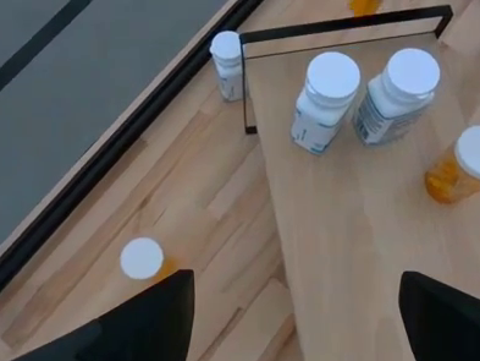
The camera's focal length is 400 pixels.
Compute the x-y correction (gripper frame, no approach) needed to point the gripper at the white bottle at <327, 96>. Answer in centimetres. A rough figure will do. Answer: Right: 3 cm / up: 4 cm.
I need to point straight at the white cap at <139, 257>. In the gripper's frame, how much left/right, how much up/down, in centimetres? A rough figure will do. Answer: Left: 15 cm / down: 12 cm.
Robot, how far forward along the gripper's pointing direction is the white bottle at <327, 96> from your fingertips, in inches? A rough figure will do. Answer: 8 in.
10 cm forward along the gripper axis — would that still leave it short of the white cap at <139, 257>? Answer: Yes.
